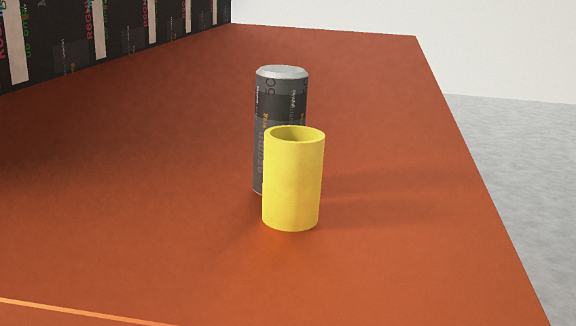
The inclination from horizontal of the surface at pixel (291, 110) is 90 degrees.
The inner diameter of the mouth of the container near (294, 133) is 0.046 meters.
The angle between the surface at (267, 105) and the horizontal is 90 degrees.
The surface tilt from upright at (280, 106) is 0 degrees.
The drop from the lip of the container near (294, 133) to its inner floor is 0.084 meters.
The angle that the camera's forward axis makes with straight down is 70 degrees.
